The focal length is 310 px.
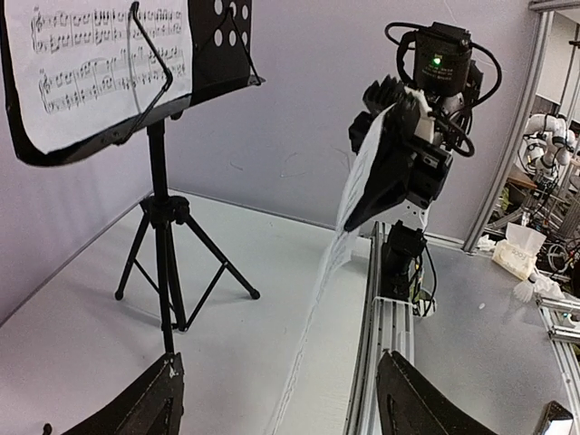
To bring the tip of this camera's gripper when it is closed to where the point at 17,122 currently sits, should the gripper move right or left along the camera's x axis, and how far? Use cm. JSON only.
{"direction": "left", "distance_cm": 15.1}

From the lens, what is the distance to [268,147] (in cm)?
86.8

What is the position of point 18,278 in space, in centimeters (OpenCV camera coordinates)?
(-59.7, 15.0, 51.5)

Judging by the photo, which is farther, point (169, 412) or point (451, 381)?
point (451, 381)

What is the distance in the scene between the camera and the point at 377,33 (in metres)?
0.633

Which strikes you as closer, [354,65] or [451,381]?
[451,381]

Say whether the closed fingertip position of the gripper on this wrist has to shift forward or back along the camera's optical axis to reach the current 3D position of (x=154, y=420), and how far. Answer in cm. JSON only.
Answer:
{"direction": "back", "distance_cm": 2.2}

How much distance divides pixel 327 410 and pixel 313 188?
60.5 centimetres

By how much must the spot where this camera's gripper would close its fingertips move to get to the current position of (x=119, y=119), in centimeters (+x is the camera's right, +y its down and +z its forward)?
(-12.4, -12.5, 11.5)

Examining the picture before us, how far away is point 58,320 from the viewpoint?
0.502m

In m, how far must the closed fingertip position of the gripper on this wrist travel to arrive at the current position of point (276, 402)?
0.438

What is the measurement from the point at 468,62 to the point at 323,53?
538 millimetres

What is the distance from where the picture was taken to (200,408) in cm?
42.0

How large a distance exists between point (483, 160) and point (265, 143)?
0.616 m

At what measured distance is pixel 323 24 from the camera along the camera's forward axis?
0.655m

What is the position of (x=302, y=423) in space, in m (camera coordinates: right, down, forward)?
(0.034, 0.337, 0.414)

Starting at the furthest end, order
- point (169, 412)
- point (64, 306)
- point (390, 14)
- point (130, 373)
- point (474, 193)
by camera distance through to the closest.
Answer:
1. point (474, 193)
2. point (390, 14)
3. point (64, 306)
4. point (130, 373)
5. point (169, 412)

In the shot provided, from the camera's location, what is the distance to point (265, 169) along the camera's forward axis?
903 mm

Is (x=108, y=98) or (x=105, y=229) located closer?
(x=108, y=98)

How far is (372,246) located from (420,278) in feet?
0.579

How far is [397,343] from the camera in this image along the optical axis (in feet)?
1.799

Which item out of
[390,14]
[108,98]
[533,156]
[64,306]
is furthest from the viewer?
[533,156]

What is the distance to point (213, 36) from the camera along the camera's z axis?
33.1 cm

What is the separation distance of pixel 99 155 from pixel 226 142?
0.372 meters

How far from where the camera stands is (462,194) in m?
0.774

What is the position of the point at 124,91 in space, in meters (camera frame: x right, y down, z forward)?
(-0.124, -0.096, 0.210)

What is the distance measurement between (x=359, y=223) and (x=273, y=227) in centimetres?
61.0
